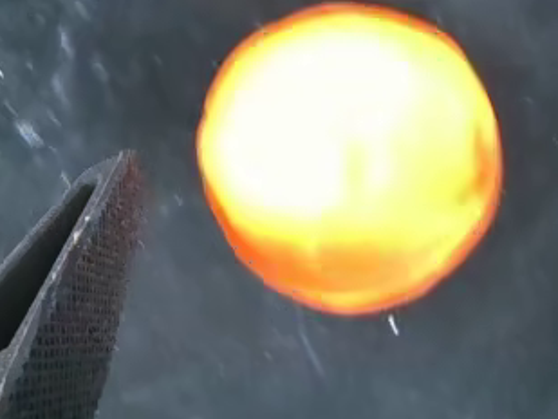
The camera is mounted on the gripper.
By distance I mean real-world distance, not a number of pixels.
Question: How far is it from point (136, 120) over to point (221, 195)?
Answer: Approx. 0.059 m

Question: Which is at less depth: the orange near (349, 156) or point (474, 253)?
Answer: The orange near (349, 156)

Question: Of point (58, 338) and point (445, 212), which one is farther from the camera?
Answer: Point (445, 212)

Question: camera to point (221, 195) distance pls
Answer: Approx. 0.123 m

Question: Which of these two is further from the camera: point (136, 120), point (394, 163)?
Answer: Point (136, 120)

